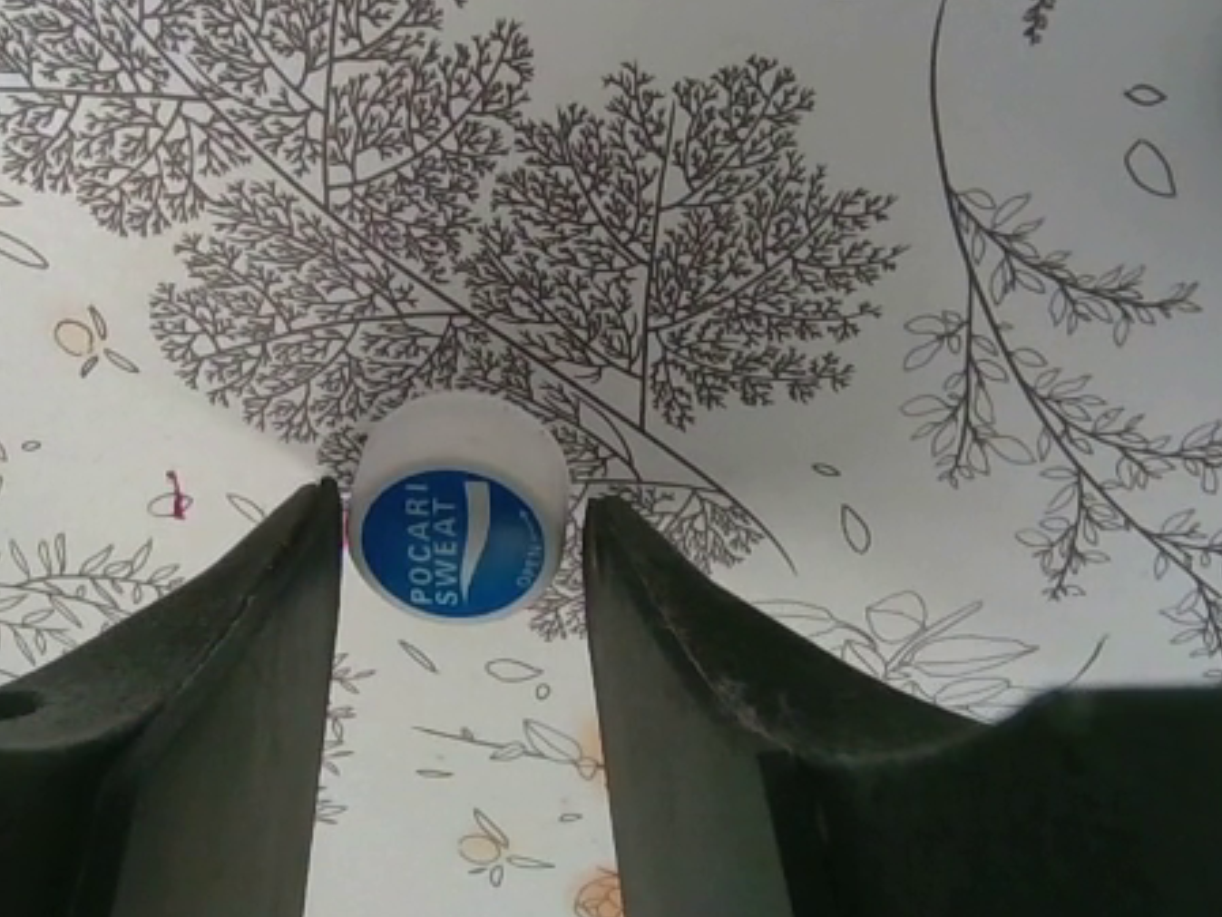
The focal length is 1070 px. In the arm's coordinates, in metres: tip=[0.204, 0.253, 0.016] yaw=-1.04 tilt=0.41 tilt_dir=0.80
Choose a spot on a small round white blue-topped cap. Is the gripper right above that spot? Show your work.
Small round white blue-topped cap: at (453, 537)
Where the gripper would land: (460, 511)
Offset right in the picture ≈ 0.001 m
Offset up in the picture ≈ 0.004 m
Picture right, in the arm's axes = (cos(yaw), sin(yaw)) = (cos(-1.04), sin(-1.04)) = (0.506, -0.862)
Picture up, in the arm's axes = (-sin(yaw), cos(yaw)) = (0.862, 0.506)
Move = offset right × picture right + offset up × picture up = 0.001 × (0.506, -0.862) + 0.004 × (0.862, 0.506) = (0.004, 0.001) m
Goal = tip + move = (0.204, 0.253) + (0.004, 0.001) = (0.208, 0.254) m
Distance to move = √(0.004² + 0.001²) = 0.004 m
Lined up (within 0.02 m)? 0.004 < 0.02, so yes
